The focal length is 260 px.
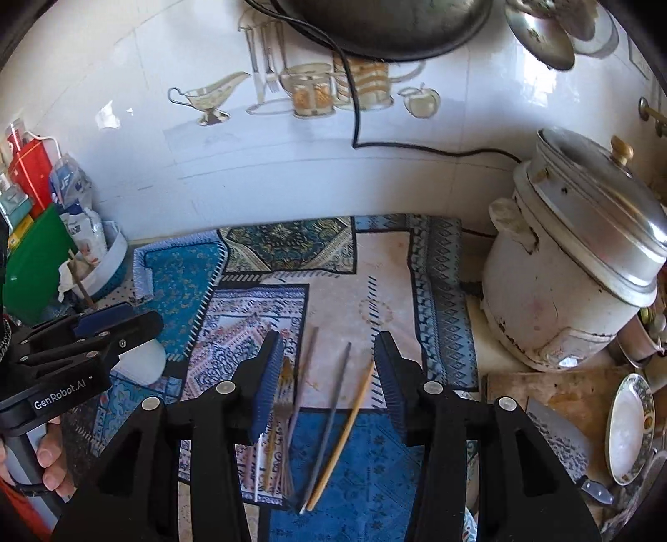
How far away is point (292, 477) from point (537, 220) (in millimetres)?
382

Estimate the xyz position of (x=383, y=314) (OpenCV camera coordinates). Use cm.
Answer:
(8.0, 5.5, 35.3)

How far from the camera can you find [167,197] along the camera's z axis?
1.316 feet

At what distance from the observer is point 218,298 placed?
412 millimetres

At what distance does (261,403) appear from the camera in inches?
3.09

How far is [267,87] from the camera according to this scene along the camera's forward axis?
0.257 m

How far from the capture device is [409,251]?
39.9cm

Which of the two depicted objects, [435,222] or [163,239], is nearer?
[435,222]

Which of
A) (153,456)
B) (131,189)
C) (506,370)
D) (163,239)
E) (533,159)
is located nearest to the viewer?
(153,456)

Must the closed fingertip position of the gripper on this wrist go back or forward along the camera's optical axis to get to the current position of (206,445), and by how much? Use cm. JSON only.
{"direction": "back", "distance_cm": 7.7}

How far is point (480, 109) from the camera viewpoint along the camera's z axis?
0.780ft

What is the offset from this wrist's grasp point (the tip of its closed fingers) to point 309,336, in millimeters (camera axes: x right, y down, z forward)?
(-25, 48, 221)

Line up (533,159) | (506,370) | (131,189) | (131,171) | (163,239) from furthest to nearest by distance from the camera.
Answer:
(163,239), (131,189), (131,171), (506,370), (533,159)

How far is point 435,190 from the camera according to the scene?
349mm

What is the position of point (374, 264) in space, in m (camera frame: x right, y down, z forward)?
(0.082, -0.018, 0.426)

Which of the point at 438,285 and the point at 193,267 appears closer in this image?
the point at 438,285

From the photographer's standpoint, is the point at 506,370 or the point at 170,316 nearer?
the point at 506,370

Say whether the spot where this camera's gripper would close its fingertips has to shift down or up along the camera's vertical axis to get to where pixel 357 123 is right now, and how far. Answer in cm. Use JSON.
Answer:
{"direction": "up", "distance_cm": 19.0}

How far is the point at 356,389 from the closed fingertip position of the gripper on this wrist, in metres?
0.201

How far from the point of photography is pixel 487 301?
1.022 ft

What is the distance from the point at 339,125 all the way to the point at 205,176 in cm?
22.9

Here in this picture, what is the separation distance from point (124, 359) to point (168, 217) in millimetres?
298

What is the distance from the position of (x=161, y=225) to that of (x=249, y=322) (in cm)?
30.3

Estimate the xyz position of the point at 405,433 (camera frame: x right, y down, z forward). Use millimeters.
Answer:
(24, 49, 66)

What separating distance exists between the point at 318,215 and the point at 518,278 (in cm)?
31.0

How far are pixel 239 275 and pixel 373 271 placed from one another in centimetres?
23.4

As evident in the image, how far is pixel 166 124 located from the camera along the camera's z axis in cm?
28.9
